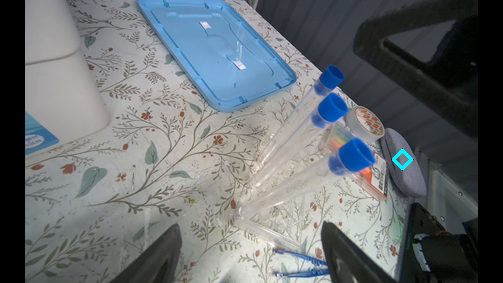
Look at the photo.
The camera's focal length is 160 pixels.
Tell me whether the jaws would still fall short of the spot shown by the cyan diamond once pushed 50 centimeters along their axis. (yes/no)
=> no
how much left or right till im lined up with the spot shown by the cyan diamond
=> right: 32.0 centimeters
